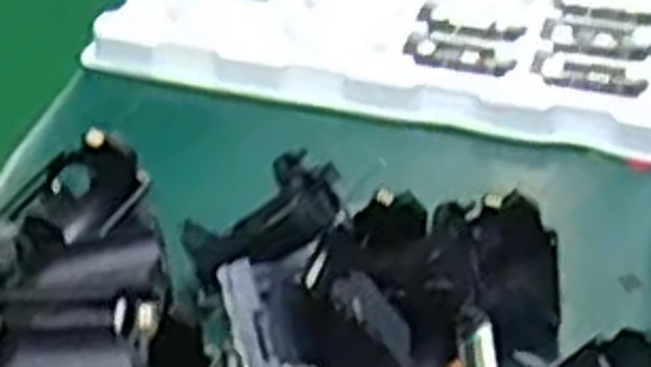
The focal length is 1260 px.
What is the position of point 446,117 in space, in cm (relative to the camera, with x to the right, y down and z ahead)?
(6.7, -3.7, 69.9)

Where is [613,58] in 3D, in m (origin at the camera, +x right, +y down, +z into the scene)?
(0.172, -0.075, 0.744)

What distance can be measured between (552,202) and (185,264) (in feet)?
0.65

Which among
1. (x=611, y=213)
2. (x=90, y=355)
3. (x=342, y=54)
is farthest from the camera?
(x=342, y=54)

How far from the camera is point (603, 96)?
71.4cm

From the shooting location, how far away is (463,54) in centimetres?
76.4

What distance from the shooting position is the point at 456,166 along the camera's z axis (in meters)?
0.69

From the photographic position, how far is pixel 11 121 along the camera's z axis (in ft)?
2.39

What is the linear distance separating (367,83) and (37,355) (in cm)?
27.1

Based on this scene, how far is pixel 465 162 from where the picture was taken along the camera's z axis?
685 mm

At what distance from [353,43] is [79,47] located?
0.533ft

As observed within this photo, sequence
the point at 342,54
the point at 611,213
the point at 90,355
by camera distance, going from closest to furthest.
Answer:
the point at 90,355, the point at 611,213, the point at 342,54

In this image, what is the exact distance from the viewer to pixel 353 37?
0.77 metres

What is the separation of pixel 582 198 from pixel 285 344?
0.23 meters

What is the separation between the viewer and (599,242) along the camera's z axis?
64.0 centimetres

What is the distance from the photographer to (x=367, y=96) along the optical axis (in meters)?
0.72

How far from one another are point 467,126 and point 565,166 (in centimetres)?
5.9

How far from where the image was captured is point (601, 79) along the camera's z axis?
0.73 metres

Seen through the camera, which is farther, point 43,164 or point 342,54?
point 342,54

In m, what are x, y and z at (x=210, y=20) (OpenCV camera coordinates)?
(-0.069, -0.100, 0.778)

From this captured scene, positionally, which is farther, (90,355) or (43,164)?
(43,164)

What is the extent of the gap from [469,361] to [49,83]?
0.33 metres
